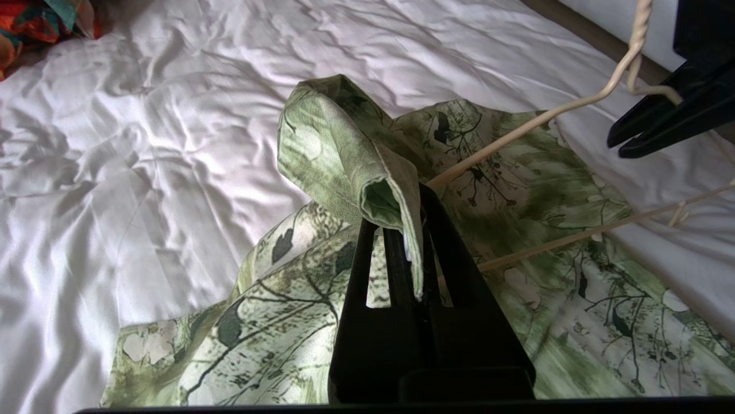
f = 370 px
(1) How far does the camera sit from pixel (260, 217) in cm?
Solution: 37.6
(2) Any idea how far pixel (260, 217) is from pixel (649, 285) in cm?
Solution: 37.2
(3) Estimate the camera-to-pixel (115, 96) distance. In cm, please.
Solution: 46.5
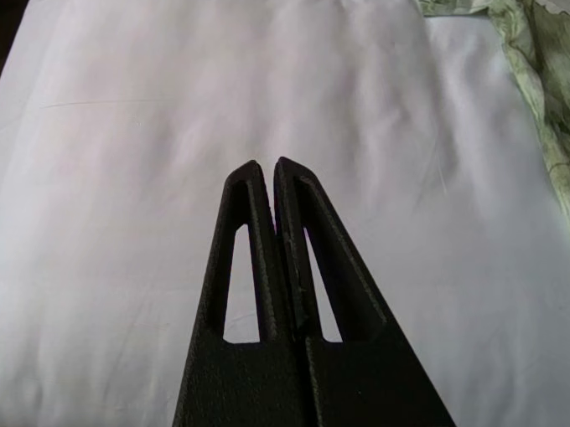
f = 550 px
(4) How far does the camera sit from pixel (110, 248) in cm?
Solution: 28.9
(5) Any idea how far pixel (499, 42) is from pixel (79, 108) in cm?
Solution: 32.2
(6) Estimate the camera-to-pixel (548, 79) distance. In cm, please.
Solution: 41.6
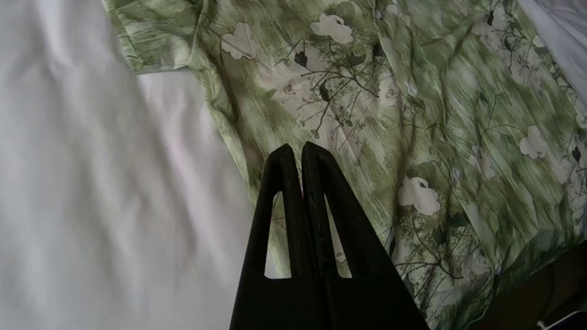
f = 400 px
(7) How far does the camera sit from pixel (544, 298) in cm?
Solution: 51.9
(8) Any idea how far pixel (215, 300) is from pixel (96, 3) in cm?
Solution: 29.7
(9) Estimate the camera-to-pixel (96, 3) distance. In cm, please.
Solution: 37.2
